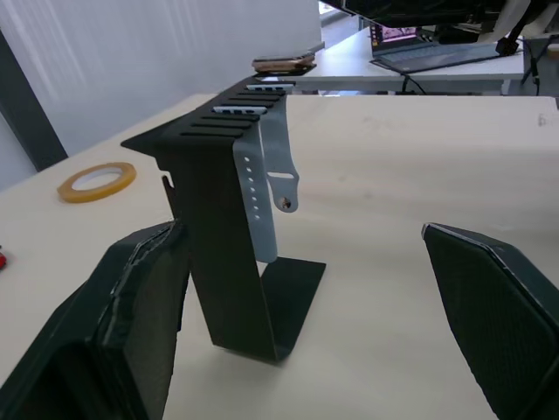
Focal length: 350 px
What distance is the strap at pixel <263, 188> from the camera at? (Unit: cm) 18.8 cm from the camera.
is point <523, 381> further away than 9.9 cm from cam No
Which has the larger distance to the camera, point <384, 134> or point <210, 178>? My answer is point <384, 134>.
